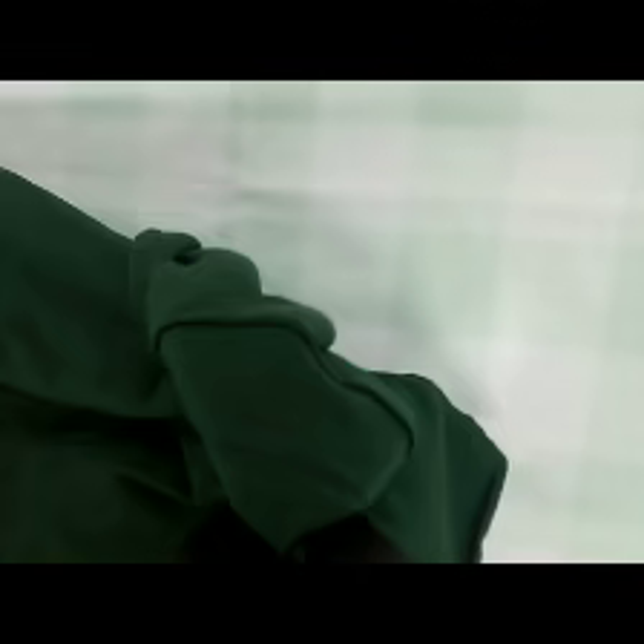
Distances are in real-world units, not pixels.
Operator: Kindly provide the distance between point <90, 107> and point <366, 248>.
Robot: around 137 mm
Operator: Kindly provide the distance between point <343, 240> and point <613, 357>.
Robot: around 111 mm
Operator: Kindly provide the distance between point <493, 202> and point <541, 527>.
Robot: around 128 mm
